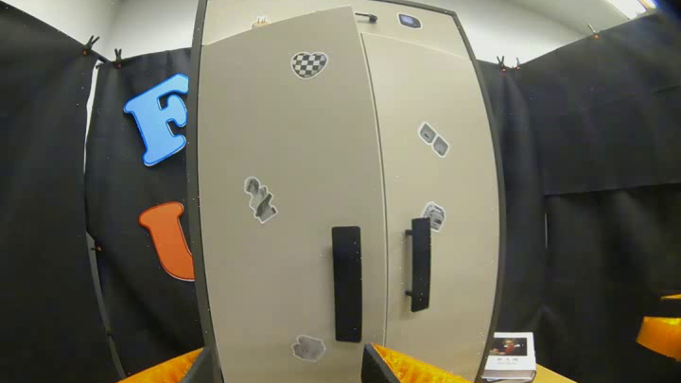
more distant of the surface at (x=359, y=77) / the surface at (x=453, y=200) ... The surface at (x=453, y=200).
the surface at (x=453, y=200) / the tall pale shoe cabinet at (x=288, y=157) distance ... 9.3 inches.
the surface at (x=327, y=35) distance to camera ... 13.9 inches.
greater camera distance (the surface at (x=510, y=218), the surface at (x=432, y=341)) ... The surface at (x=510, y=218).
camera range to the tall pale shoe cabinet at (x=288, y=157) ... 14.3 inches.
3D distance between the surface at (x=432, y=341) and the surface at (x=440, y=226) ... 7.7 inches.
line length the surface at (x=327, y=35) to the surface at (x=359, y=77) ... 3.3 inches.
